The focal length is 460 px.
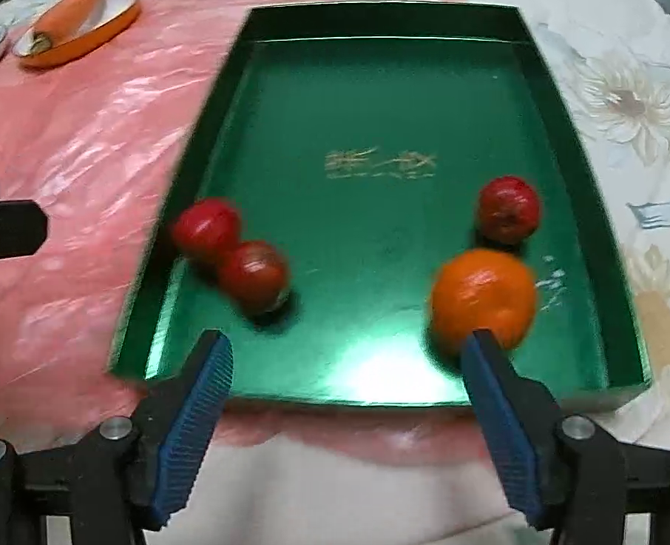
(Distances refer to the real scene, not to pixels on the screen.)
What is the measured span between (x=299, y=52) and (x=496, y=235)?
0.726ft

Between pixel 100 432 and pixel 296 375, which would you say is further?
pixel 296 375

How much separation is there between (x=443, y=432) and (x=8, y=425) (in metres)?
0.207

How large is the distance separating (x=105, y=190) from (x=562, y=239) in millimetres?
265

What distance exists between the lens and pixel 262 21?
0.324 m

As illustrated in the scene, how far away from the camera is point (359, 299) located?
21.1 cm

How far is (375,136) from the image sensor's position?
0.268 metres

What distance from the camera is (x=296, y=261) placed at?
225 mm

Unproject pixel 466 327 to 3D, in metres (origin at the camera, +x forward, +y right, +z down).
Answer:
(0.167, 0.049, 0.022)

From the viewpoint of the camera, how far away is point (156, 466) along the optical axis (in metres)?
0.071

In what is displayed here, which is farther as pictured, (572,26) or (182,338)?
(572,26)

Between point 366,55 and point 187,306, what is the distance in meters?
0.228

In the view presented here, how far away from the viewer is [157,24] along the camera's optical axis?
15.39 inches

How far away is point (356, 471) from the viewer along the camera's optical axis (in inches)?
6.69

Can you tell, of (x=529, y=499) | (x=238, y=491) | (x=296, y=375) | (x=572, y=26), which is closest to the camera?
(x=529, y=499)

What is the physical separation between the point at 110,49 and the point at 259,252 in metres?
0.334

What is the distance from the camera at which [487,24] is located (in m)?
0.308

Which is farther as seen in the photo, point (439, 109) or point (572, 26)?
point (572, 26)

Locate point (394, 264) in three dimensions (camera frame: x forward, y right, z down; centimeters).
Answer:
(22.0, 2.9, -0.4)

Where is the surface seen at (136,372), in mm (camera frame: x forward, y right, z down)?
(186, -88, 46)

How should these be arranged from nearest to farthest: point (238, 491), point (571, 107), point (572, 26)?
1. point (238, 491)
2. point (571, 107)
3. point (572, 26)

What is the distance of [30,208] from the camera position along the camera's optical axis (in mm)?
131

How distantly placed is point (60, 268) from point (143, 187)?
70 millimetres
